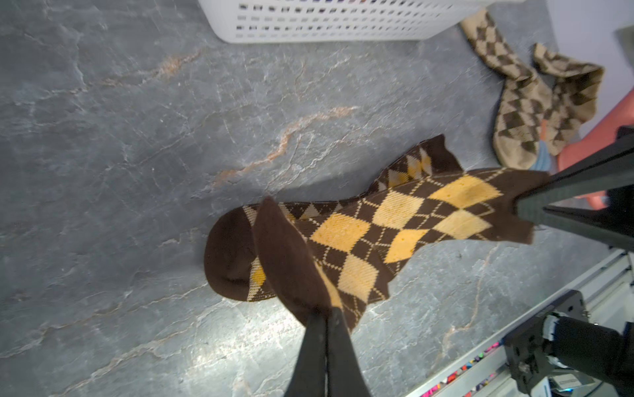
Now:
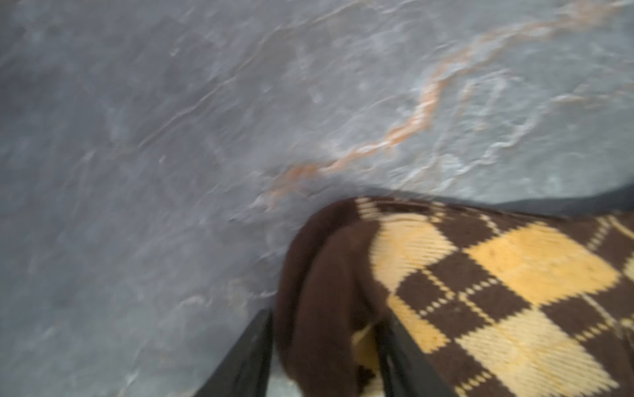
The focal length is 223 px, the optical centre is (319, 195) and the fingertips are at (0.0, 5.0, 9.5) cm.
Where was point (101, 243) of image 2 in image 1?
[114, 213]
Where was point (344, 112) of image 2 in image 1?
[247, 147]
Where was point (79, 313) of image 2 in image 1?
[94, 257]
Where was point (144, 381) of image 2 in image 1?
[136, 294]
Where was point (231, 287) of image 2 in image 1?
[192, 232]
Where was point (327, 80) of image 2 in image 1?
[238, 133]
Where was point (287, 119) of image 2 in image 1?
[220, 150]
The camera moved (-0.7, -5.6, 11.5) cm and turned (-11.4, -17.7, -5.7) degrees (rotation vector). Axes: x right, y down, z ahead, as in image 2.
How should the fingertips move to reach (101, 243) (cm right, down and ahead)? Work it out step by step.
In image 1: (114, 213)
Lens distortion: small
Without the rotation = (114, 213) rotated by (11.4, 17.7, 5.7) degrees = (215, 155)
Shift in x = 215 - 101 = 114 px
Pixels from centre = 215 - 319 = -104 px
Depth = (focal length × move right - pixels from centre × move ahead) / shift = (223 × (-0.7) - (-104) × 11.5) / 114 = (-156.1 - (-1196)) / 114 = 1039.9 / 114 = 9.1 cm
Right of the camera ≈ -8.9 cm
Down from the camera ≈ 1.8 cm
From the fingertips = (right, down, depth) - fingertips = (-8.9, 1.8, 9.1) - (0.0, 5.0, 9.5) = (-8.9, -3.2, -0.4) cm
If I closed now, would that point be between the fingertips? no
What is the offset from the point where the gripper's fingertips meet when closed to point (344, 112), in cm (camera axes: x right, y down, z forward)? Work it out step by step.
In image 1: (247, 147)
Lens distortion: small
Without the rotation = (247, 147) rotated by (11.4, 17.7, 5.7) degrees = (323, 97)
Shift in x = 323 - 344 = -21 px
Pixels from centre = 323 - 319 = 4 px
Depth = (focal length × move right - pixels from centre × move ahead) / shift = (223 × (-0.7) - 4 × 11.5) / (-21) = (-156.1 - 46) / (-21) = -202.1 / (-21) = 9.6 cm
Right of the camera ≈ 1.1 cm
Down from the camera ≈ -3.3 cm
From the fingertips = (right, down, depth) - fingertips = (1.1, -3.3, 9.6) - (0.0, 5.0, 9.5) = (1.1, -8.3, 0.1) cm
If I closed now, would that point be between the fingertips? no
